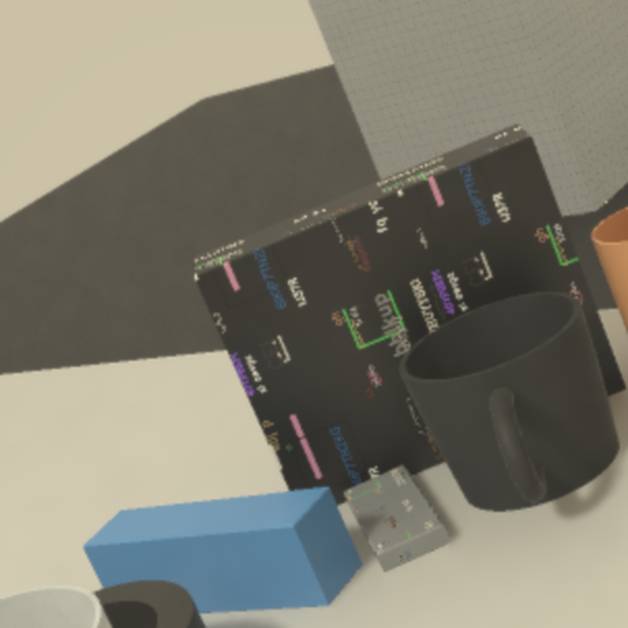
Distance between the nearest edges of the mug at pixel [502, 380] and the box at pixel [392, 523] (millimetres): 16 mm
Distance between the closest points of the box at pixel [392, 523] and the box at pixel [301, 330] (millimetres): 6 mm
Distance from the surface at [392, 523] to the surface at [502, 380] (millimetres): 89 mm
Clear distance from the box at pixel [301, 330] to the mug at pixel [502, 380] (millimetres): 5 mm
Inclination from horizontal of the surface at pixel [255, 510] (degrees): 0 deg
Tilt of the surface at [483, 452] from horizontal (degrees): 85 deg
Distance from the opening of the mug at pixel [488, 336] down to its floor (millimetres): 66 mm
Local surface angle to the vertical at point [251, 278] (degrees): 0 deg
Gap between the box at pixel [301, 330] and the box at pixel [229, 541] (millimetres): 47 mm
